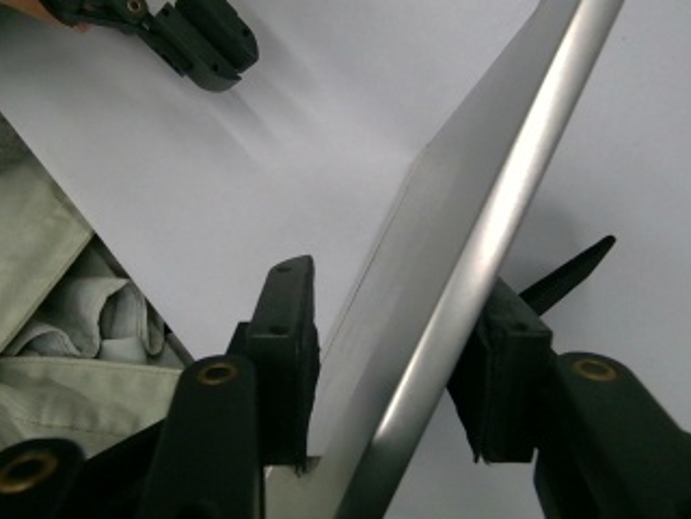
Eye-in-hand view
Q: Which lies at a shorter distance from the camera: the spot at <562, 310> or the spot at <178, 78>?
A: spot at <562, 310>
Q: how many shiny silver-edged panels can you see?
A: there's one shiny silver-edged panel.
Q: Depth estimate for the spot at <14, 267>, please. Give it in cm. Digits only.
A: 26.4
Q: The spot located at <463, 249>: less than 3 cm from camera?
A: no
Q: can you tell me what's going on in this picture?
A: black gripper jaws are on either side of a thin silver-edged panel over a white surface, with part of another black gripper at the top left and some khaki fabric at the left.
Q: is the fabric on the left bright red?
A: no, it's a pale khaki-green colour.
